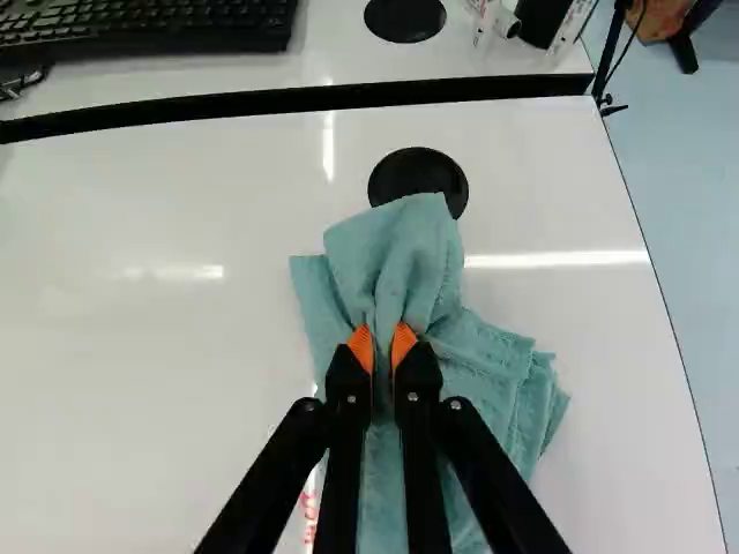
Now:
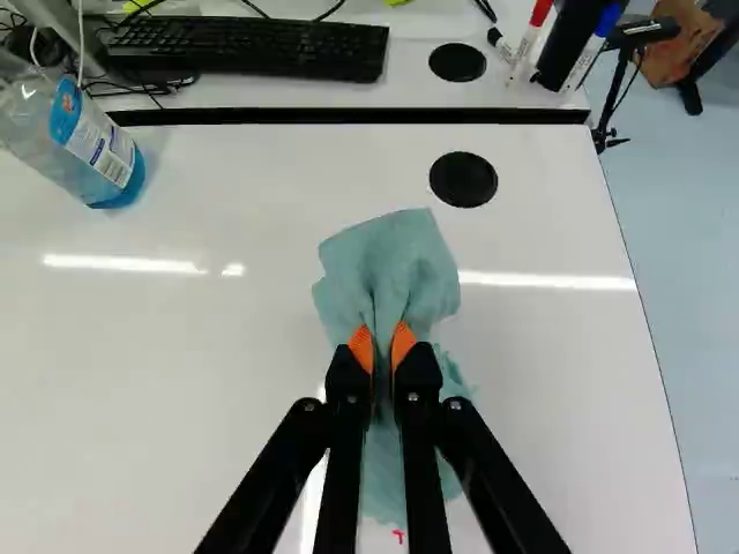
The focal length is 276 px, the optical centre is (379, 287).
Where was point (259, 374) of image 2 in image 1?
[120, 528]
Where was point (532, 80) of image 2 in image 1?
[511, 34]
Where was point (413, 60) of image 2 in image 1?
[344, 16]
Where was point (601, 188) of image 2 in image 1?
[617, 189]
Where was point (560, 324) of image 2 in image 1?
[570, 412]
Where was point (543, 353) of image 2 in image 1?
[546, 462]
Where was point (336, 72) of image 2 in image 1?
[229, 40]
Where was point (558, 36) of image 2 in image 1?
out of view
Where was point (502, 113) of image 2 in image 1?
[472, 85]
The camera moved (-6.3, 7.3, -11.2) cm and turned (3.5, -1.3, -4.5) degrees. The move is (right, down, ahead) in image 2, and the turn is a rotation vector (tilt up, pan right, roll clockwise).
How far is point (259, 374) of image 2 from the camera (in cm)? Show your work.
In image 1: (120, 528)
Lens distortion: too large to triangulate
Estimated depth ≈ 28.8 cm
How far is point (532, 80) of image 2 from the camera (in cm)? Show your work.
In image 1: (511, 34)
Lens distortion: small
Without the rotation = (511, 34) rotated by (-3.5, 1.3, 4.5) degrees = (530, 71)
Parallax in y = 71 − 80 = -9 px, too small to triangulate
Estimated depth ≈ 40.7 cm
